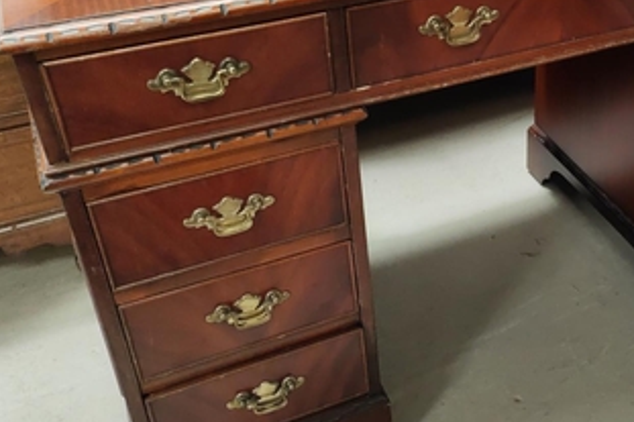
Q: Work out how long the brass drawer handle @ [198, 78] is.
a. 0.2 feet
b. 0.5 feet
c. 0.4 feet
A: c
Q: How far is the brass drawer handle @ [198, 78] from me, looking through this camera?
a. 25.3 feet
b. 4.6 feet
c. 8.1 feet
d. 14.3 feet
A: b
